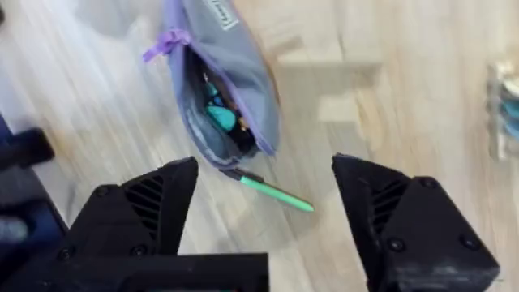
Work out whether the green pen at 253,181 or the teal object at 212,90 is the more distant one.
green pen
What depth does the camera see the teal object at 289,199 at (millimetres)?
418
